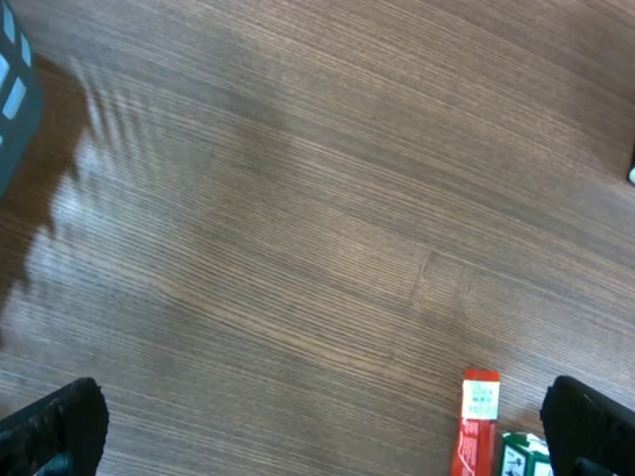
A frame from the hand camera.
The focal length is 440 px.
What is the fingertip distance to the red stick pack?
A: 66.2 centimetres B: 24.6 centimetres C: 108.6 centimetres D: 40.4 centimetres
B: 24.6 centimetres
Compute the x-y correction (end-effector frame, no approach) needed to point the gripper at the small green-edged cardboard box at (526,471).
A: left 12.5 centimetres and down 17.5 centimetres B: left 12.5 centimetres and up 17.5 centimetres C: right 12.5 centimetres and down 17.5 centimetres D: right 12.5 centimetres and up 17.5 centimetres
C: right 12.5 centimetres and down 17.5 centimetres
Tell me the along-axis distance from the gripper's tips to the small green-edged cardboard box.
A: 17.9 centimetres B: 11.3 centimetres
B: 11.3 centimetres
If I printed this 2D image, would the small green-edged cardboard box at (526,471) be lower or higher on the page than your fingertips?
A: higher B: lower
B: lower
